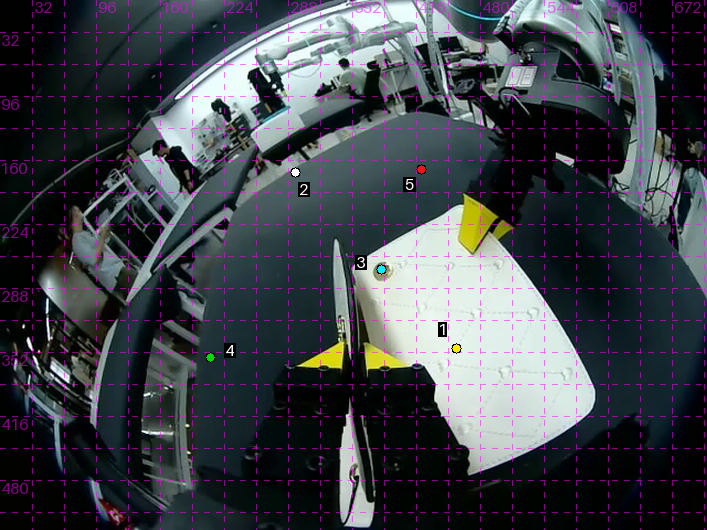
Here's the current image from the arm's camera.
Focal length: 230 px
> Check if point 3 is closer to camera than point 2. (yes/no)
Yes
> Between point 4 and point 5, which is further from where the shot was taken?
Point 5
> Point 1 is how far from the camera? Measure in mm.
133 millimeters
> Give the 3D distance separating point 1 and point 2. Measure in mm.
675 millimeters
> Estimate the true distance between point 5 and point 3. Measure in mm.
270 millimeters
